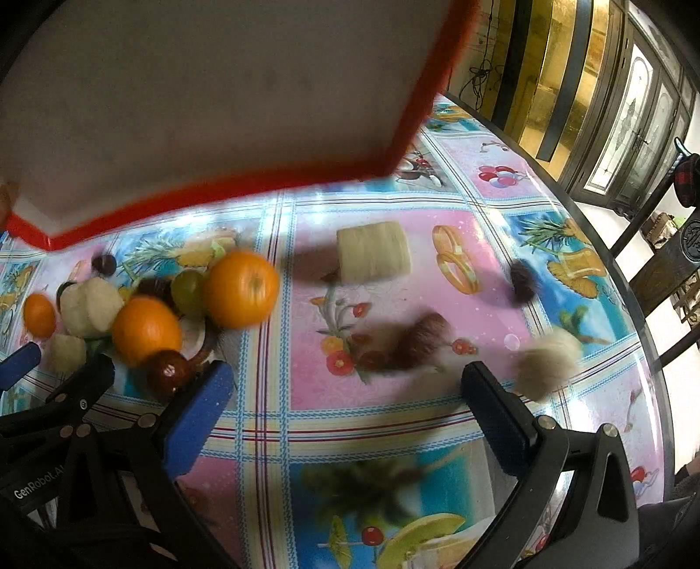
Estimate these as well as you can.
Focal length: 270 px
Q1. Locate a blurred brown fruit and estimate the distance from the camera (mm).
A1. (420, 337), 107 millimeters

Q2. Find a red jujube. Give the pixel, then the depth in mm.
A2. (168, 372), 86 millimeters

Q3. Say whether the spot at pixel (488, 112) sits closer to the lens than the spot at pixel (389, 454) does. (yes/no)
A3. no

